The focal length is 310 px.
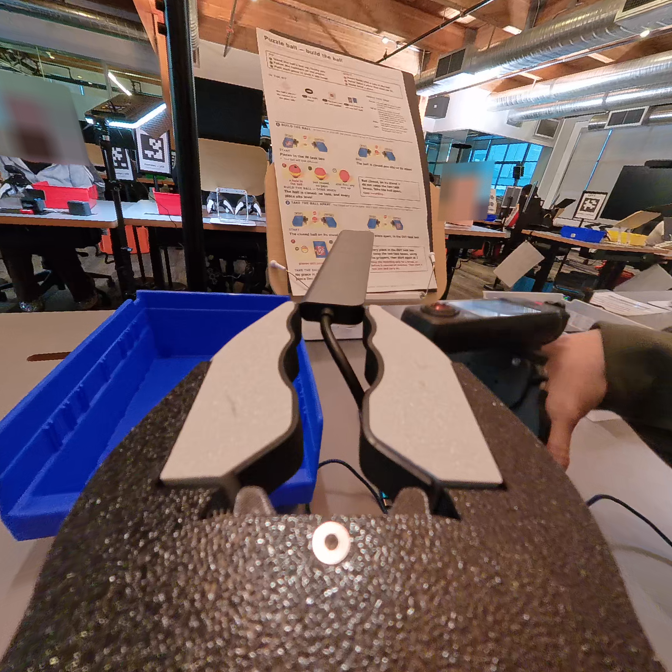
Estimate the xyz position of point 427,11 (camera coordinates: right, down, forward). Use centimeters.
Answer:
(136.8, -489.2, 455.3)

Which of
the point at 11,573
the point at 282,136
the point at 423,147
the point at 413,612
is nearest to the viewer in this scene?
the point at 413,612

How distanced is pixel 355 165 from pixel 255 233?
1.254 meters

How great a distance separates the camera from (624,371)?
0.719ft

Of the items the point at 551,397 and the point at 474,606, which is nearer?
the point at 474,606

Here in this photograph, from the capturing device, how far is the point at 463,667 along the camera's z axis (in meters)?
0.039

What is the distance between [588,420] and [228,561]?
1.835 feet

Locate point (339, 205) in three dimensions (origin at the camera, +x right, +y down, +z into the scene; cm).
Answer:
(0.4, -21.7, 50.5)

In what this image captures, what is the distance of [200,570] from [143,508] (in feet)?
0.063

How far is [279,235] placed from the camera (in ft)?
1.529

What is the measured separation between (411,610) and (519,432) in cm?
4.7

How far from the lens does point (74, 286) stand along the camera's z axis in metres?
1.917

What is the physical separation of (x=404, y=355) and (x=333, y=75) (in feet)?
2.073

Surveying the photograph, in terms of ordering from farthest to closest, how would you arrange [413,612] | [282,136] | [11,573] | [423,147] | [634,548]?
[423,147] > [282,136] > [634,548] > [11,573] > [413,612]

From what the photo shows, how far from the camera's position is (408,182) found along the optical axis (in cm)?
56.3

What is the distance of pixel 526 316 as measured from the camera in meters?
0.209

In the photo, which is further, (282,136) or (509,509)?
(282,136)

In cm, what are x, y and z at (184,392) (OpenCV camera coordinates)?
(-4.1, 1.5, 8.2)

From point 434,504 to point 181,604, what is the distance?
4.7cm

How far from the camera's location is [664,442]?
0.221m

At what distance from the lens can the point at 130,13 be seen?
4804mm

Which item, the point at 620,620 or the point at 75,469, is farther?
the point at 75,469

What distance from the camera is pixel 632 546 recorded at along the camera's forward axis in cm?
28.5
